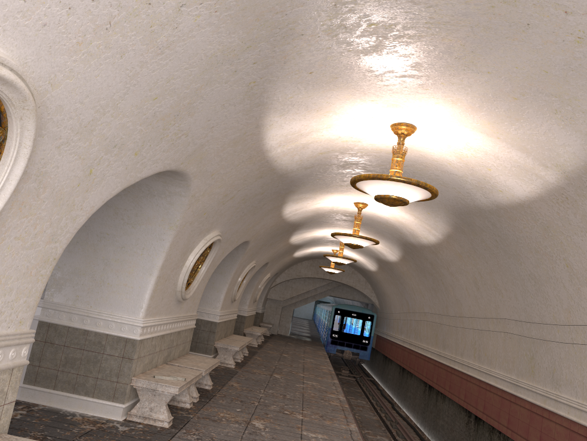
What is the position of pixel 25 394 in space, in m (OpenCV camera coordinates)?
(-3.28, 2.13, 6.46)

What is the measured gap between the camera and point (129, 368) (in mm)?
6484

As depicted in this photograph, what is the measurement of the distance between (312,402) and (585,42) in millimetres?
7996

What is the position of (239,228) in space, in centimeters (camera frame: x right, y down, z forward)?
(-97, 14, 950)

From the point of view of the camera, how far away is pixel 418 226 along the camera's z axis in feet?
35.8

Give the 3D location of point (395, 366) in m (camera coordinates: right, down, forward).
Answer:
(3.83, 5.45, 19.77)

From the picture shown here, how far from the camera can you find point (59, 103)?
2982 mm

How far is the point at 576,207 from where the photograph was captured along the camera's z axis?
5.65 m

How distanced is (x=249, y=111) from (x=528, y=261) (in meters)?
4.81

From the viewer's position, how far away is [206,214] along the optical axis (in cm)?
709

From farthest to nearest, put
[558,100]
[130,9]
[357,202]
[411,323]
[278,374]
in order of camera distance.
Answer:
1. [411,323]
2. [278,374]
3. [357,202]
4. [558,100]
5. [130,9]

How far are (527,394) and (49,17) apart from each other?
825 cm

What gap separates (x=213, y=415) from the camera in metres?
7.51

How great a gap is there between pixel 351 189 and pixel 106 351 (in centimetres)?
514

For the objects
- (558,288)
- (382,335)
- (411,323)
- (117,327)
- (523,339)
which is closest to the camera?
(117,327)

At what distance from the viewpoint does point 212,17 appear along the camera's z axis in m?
3.29

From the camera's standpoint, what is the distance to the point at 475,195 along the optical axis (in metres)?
7.48

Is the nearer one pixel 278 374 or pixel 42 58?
pixel 42 58

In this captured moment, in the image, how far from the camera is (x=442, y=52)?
4.36m

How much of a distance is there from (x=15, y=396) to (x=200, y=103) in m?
2.60

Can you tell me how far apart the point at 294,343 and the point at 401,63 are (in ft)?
64.7

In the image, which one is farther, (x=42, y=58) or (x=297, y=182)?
(x=297, y=182)

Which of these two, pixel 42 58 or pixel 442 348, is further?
pixel 442 348
